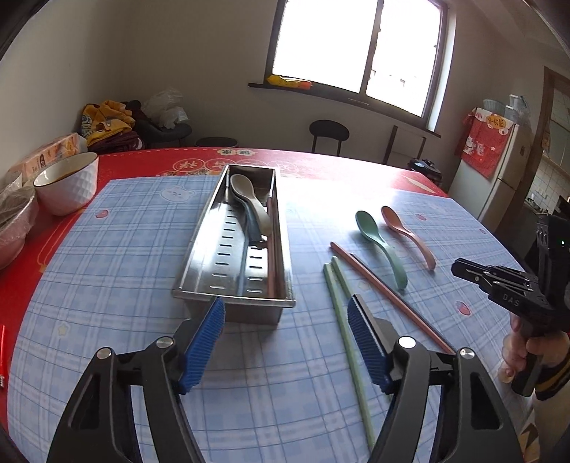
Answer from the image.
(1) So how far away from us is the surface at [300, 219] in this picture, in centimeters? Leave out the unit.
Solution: 33.8
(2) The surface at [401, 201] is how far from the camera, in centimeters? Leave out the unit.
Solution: 47.6
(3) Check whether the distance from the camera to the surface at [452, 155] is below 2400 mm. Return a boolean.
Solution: True
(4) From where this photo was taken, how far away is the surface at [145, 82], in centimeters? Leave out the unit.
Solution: 86.4
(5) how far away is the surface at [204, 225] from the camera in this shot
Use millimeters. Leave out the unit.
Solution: 237
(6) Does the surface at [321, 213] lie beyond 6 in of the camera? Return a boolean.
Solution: True
